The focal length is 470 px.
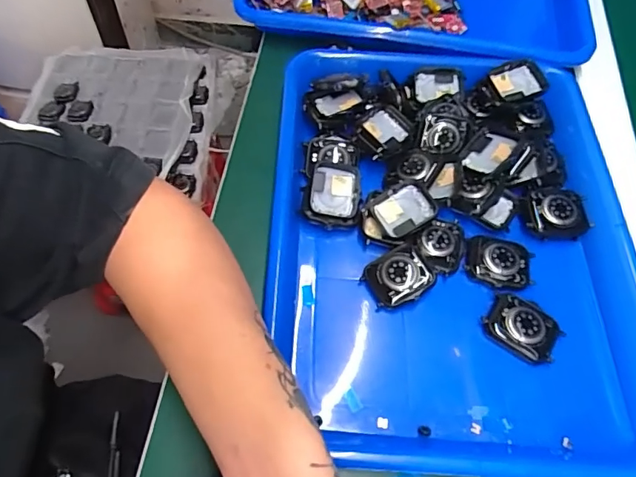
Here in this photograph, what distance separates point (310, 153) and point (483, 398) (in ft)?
0.699

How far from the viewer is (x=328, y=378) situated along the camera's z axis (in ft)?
1.004

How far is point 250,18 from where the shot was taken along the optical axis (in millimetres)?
437

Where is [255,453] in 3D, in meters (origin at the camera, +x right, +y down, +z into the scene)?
(-0.029, 0.101, 0.217)

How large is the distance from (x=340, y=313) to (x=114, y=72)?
68.8cm

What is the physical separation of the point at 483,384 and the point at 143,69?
769 millimetres

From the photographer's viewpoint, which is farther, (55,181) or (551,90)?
(551,90)

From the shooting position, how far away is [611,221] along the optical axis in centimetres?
35.2

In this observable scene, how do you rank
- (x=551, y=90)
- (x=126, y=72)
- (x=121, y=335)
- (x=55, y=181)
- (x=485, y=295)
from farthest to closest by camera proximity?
(x=121, y=335)
(x=126, y=72)
(x=551, y=90)
(x=485, y=295)
(x=55, y=181)

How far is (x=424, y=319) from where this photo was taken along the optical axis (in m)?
0.330

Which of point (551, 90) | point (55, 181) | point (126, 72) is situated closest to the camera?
point (55, 181)

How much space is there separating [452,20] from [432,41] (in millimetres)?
53

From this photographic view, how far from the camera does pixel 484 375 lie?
317 millimetres

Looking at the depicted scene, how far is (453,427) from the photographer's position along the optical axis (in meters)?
0.298

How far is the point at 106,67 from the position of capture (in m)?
0.795

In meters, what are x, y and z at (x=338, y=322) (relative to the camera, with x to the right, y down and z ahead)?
(0.014, 0.058, 0.323)

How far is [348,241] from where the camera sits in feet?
1.160

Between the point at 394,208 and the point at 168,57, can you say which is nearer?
the point at 394,208

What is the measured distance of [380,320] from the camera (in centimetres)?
32.6

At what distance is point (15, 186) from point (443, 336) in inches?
11.22

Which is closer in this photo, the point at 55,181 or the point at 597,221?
the point at 55,181

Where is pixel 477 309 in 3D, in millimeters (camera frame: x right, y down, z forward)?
(111, 50, 336)

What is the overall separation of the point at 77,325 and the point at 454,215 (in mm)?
977
